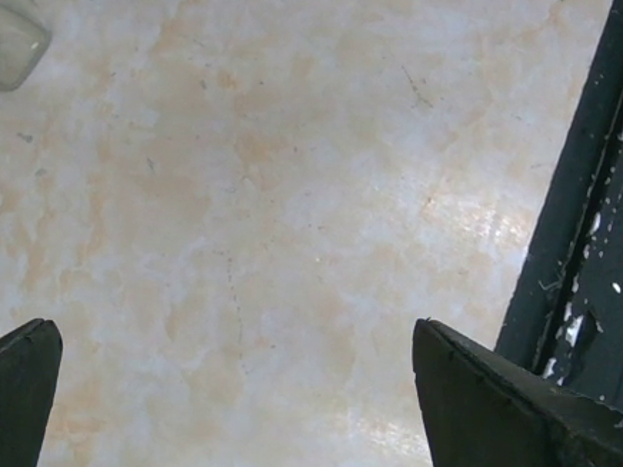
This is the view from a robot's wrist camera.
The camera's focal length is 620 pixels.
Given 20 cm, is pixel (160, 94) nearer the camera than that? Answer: No.
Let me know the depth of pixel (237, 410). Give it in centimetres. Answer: 34.9 cm.
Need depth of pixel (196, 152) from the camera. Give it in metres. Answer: 0.379 m.
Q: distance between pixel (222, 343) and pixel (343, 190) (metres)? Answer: 0.118 m.
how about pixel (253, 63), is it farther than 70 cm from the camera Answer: No.
